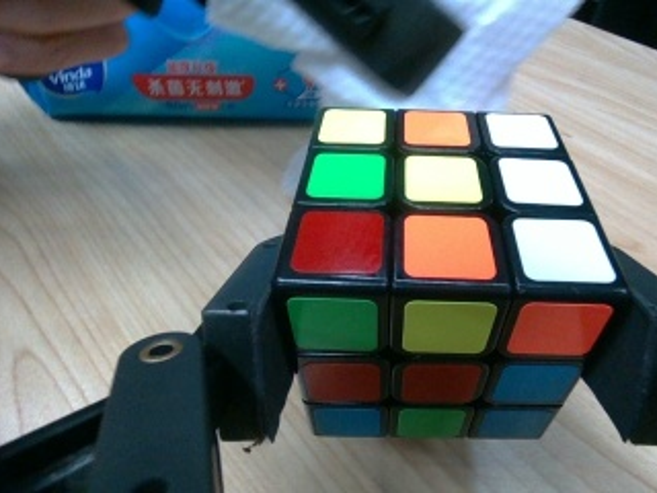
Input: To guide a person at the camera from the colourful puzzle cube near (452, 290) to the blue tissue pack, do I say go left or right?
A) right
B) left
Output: B
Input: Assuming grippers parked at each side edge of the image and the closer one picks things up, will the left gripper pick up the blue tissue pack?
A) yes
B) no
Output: A
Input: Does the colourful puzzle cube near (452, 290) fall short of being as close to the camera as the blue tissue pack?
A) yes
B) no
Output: B
